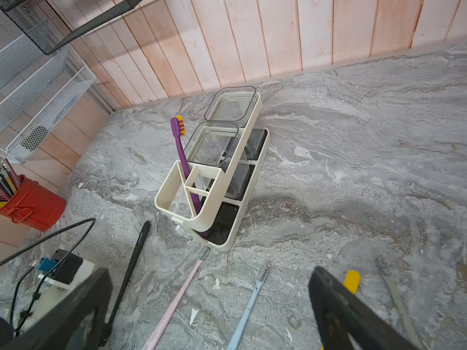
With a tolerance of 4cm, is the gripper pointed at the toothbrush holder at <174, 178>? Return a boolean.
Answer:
False
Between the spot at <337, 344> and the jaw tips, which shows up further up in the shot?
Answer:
The jaw tips
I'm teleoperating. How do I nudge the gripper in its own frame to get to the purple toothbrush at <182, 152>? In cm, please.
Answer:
left: 4.4; down: 3.1; forward: 20.3
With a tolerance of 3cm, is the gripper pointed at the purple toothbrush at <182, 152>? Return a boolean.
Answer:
False
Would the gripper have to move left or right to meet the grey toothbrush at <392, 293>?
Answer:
right
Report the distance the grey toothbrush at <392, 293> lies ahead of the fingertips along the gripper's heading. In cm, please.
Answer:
8.1
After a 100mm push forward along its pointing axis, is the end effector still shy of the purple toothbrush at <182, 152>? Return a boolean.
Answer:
True
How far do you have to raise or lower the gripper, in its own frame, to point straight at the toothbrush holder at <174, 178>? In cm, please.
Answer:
down: 6.9
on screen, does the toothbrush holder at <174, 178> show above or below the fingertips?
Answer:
Above
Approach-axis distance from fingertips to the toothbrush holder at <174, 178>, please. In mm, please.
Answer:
203
